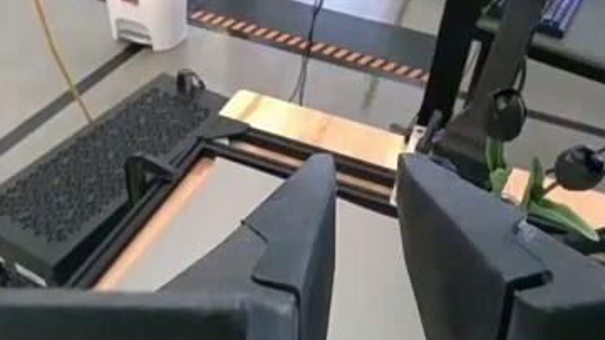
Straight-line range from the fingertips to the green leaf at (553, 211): 416mm.
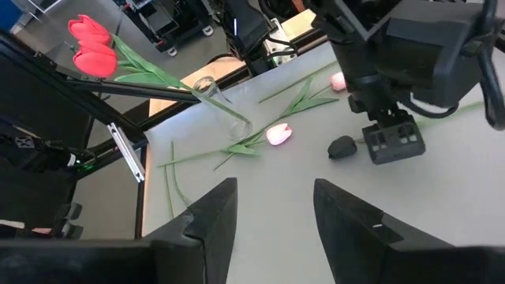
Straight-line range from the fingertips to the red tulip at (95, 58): 308mm.
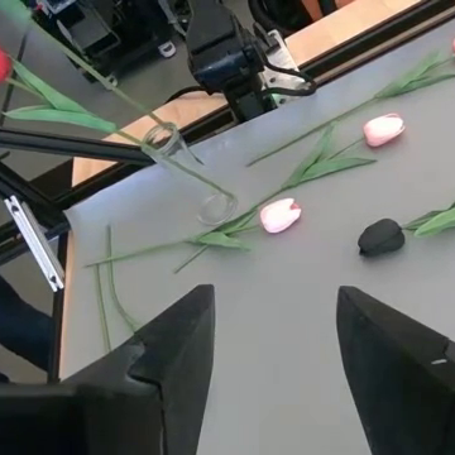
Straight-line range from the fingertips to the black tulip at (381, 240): 324mm.
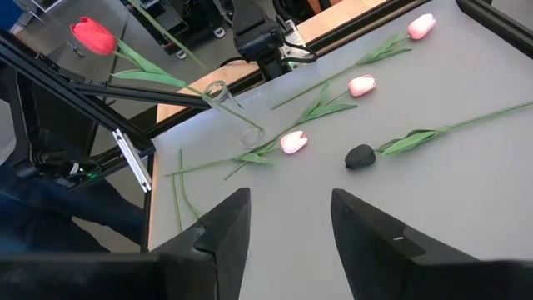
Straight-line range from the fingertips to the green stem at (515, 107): 428mm.
